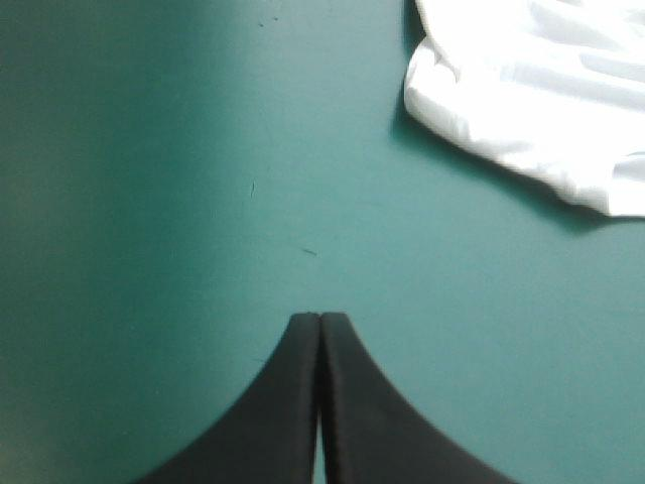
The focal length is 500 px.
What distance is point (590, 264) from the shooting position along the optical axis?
29.8 centimetres

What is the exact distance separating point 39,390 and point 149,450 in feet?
0.177

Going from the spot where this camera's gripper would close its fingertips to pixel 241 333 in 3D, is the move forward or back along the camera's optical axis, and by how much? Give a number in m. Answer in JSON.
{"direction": "forward", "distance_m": 0.122}

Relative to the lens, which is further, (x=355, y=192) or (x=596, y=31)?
(x=596, y=31)

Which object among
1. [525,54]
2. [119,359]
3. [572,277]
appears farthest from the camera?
[525,54]

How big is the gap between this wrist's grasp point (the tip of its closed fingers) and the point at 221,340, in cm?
13.1

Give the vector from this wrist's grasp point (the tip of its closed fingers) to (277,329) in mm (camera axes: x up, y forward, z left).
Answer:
(-24, 126, 22)

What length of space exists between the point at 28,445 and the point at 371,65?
292 mm

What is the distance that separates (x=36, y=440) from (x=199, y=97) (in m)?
0.200

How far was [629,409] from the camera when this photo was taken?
257 millimetres

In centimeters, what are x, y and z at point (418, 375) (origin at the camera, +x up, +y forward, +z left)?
(-7.8, 24.6, -4.9)

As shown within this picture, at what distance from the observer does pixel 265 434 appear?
2.74 inches

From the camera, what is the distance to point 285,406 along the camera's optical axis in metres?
0.077

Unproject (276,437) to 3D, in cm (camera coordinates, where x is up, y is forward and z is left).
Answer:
(-3.0, 6.9, 0.6)

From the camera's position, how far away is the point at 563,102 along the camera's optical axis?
363mm

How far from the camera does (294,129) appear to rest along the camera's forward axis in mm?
311

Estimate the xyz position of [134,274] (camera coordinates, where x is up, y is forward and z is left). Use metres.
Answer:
(-0.029, 0.248, 0.091)

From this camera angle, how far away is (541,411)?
0.248 metres

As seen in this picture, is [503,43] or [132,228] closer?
[132,228]

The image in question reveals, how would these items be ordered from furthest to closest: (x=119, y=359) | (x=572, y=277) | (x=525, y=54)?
(x=525, y=54) > (x=572, y=277) > (x=119, y=359)

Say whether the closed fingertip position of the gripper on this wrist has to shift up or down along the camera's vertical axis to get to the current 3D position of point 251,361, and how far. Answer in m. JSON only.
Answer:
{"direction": "down", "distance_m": 0.037}

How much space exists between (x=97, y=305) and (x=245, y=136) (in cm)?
12.6

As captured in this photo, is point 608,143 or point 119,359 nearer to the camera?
point 119,359

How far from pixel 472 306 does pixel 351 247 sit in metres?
0.072

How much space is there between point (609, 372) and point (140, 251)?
0.826 feet

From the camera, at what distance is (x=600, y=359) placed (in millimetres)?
268

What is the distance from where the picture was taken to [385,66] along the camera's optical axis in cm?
35.3
